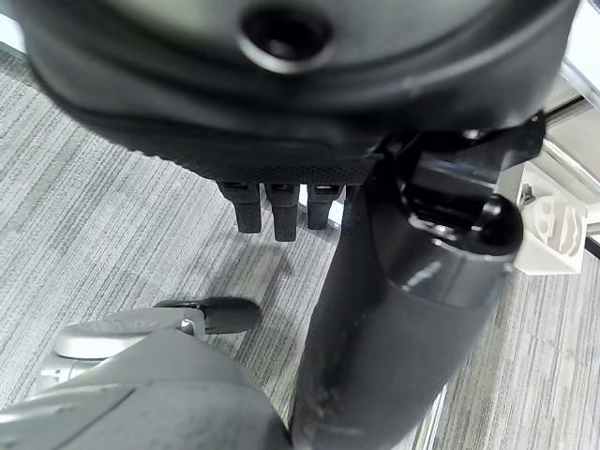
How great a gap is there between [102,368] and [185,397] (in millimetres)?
68

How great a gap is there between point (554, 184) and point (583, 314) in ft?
1.686

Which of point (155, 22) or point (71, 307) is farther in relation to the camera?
point (71, 307)

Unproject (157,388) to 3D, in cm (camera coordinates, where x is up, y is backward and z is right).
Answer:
(-7.7, -14.7, -7.9)

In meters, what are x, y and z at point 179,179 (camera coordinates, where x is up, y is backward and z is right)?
(0.119, -0.592, -0.276)

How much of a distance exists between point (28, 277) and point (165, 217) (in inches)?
9.53

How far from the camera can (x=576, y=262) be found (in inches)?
30.84

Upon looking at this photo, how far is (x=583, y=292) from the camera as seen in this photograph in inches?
37.86

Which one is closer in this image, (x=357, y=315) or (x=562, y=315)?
(x=357, y=315)

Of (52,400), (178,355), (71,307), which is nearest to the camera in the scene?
(52,400)

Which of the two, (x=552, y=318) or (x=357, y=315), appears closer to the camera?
(x=357, y=315)

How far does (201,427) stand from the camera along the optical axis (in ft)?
0.418

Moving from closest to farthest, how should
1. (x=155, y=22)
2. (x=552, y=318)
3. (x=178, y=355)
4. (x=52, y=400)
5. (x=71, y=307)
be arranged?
1. (x=155, y=22)
2. (x=52, y=400)
3. (x=178, y=355)
4. (x=71, y=307)
5. (x=552, y=318)

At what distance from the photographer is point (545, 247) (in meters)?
0.775

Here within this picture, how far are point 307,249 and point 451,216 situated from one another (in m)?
0.605

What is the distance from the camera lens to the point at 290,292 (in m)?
0.637

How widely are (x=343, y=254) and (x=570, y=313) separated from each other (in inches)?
48.10

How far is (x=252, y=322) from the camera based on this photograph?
0.586 m

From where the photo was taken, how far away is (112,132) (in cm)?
6.1

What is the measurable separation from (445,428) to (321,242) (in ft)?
1.851

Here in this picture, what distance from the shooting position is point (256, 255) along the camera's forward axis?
2.044 ft

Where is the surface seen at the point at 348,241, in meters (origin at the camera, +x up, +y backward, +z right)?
(-0.001, -0.066, 0.008)

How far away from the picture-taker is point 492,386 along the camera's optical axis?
78.8cm
